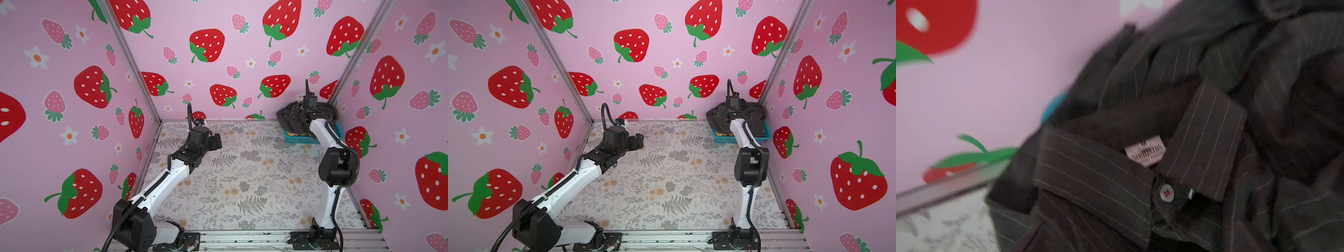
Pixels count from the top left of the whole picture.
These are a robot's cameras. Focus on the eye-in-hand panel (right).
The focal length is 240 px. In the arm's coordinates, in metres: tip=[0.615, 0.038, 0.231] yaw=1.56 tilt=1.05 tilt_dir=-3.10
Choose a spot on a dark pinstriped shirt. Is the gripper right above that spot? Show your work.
Dark pinstriped shirt: at (1210, 122)
Where the gripper would land: (1149, 246)
Gap right in the picture ≈ 0.048 m
Gap up in the picture ≈ 0.075 m
Picture right, in the arm's axes = (cos(yaw), sin(yaw)) = (cos(1.56), sin(1.56)) = (0.011, 1.000)
Picture up, in the arm's axes = (-sin(yaw), cos(yaw)) = (-1.000, 0.011)
Move = gap right × picture right + gap up × picture up = 0.048 × (0.011, 1.000) + 0.075 × (-1.000, 0.011) = (-0.074, 0.049) m
New position = tip + move = (0.615, 0.038) + (-0.074, 0.049) = (0.541, 0.087) m
Distance to move = √((-0.074)² + 0.049²) = 0.089 m
Lined up (within 0.02 m)? 0.089 ≥ 0.02, so no
